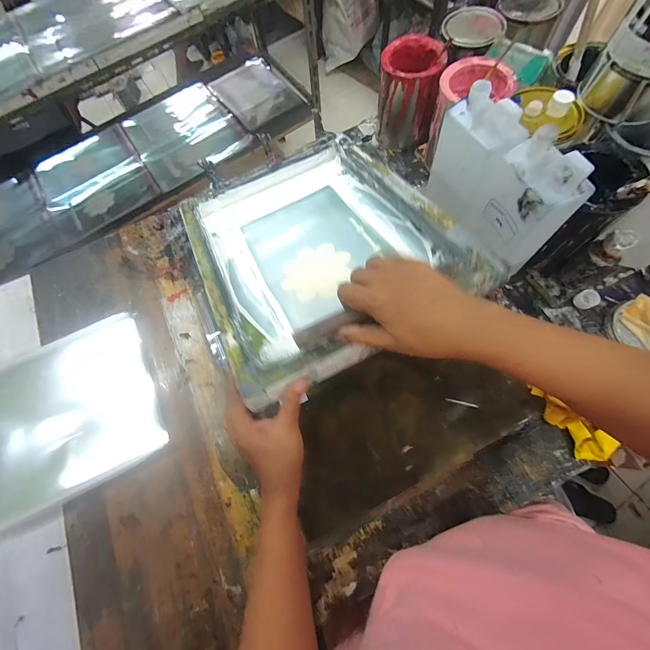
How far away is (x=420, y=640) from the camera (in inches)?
9.84

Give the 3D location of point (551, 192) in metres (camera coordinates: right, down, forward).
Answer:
(0.249, -0.146, 0.331)

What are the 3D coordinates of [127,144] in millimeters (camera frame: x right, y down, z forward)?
(-821, -750, 1252)

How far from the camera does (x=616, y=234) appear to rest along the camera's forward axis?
0.388 m

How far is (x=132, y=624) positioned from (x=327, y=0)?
266.7 centimetres

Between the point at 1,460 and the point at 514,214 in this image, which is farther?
the point at 1,460

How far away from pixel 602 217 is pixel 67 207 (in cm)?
157.3

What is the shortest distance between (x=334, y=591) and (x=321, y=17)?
2677 mm

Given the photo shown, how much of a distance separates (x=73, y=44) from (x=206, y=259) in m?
0.933

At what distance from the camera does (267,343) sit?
16.38 inches

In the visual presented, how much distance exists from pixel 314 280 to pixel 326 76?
7.425ft

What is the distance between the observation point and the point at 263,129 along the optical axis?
3.890ft

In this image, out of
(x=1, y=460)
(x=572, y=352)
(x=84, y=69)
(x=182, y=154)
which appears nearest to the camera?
(x=572, y=352)

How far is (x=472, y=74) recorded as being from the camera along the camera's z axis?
48.4cm

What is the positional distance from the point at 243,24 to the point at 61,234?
1948 mm

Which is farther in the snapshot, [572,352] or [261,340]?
[261,340]

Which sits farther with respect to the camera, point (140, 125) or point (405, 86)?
point (140, 125)

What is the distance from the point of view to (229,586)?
40.1 centimetres

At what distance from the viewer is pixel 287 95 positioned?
1233 mm

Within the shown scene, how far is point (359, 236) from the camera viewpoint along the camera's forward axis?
490 millimetres

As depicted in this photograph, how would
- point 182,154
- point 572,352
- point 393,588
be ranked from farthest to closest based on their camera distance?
point 182,154, point 393,588, point 572,352

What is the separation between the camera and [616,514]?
3.393 ft

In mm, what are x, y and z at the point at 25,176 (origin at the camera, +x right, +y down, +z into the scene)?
(-1217, -603, 1222)
